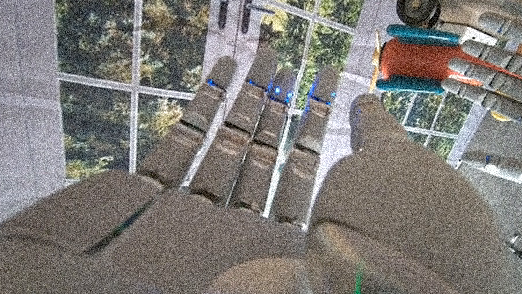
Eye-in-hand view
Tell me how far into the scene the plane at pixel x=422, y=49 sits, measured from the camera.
roughly 410 mm
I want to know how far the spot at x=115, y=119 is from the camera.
roughly 524 mm
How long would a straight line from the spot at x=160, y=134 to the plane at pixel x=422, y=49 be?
roughly 518 mm
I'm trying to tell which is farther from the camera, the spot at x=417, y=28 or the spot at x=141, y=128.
the spot at x=141, y=128
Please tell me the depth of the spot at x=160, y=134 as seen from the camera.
roughly 560 mm
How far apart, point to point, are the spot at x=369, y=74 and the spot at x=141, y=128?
roughly 553 mm
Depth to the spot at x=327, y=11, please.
roughly 550 mm
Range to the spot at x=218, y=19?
roughly 495 mm
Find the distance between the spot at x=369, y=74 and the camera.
roughly 649 mm
